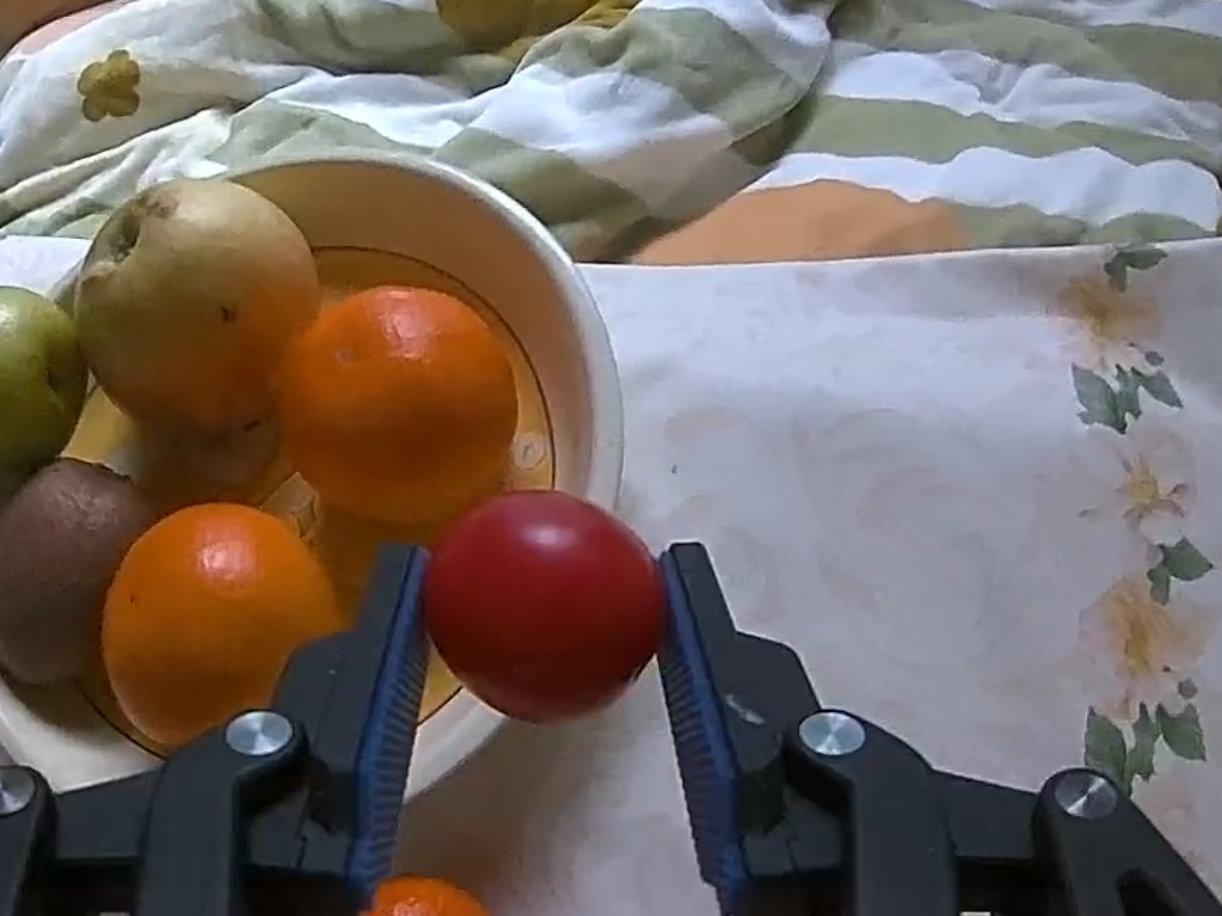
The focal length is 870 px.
If a grayscale depth render shows close things white and distant things black, which would be blacker, the brown kiwi or the red tomato at <547, 602>?
Answer: the brown kiwi
Suppose the red tomato at <547, 602> stays put and the brown kiwi gets nudged toward it. Seen from the camera, does the brown kiwi slide left or right?
Answer: right
If the brown kiwi were pushed a little toward the right edge of the frame, would it get farther from the centre?
Answer: no
If both were identical tools, which would look larger to this wrist camera, the small green fruit at <16, 354> or the red tomato at <547, 602>?
Answer: the red tomato
Exchanging the red tomato at <547, 602> with the small green fruit at <16, 354>, does the red tomato at <547, 602> travel toward the image's right or left side?
Answer: left
